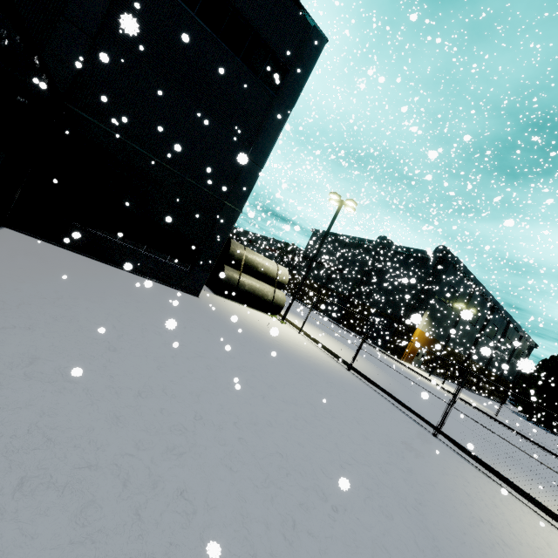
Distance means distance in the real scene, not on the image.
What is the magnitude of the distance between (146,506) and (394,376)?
23279 millimetres

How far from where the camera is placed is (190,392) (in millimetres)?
5746

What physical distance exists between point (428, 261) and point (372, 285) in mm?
9849

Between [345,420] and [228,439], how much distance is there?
473 cm

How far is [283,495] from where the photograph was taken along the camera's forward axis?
4.27 meters

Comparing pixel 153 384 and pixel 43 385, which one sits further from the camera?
pixel 153 384

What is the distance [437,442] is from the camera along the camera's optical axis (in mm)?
10773

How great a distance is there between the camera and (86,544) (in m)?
2.54

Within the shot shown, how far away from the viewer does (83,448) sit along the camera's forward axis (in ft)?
11.2

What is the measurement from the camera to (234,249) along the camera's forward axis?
18984 millimetres

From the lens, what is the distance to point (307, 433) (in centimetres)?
647

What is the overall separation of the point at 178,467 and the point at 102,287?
7.37 metres

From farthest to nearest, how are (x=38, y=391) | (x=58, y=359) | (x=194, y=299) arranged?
(x=194, y=299) > (x=58, y=359) > (x=38, y=391)

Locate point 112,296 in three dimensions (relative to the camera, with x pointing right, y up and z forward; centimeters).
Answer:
(-530, -54, 890)

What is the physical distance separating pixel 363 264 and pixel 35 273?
4698cm

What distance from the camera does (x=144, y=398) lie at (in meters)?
4.86

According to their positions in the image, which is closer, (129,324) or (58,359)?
(58,359)

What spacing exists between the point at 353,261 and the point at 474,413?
101 feet

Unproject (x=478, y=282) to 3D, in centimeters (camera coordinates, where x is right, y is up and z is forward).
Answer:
(2999, -59, 4200)

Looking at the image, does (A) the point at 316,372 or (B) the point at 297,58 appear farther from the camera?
(B) the point at 297,58

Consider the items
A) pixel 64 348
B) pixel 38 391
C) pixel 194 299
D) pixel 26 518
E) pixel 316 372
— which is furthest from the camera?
pixel 194 299

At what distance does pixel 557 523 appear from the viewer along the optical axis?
29.4ft

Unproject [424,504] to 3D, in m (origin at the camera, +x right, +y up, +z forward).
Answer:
(3.13, -4.86, 6.02)
